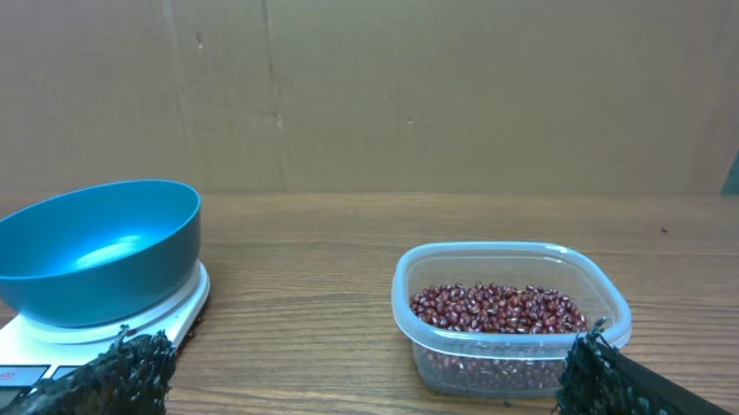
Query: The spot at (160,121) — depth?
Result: It's about 61.0 cm away.
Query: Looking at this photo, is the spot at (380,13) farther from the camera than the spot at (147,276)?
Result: Yep
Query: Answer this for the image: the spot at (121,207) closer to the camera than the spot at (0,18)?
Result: Yep
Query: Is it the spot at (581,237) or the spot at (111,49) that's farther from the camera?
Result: It's the spot at (111,49).
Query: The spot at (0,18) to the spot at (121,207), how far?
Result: approx 39.5 cm
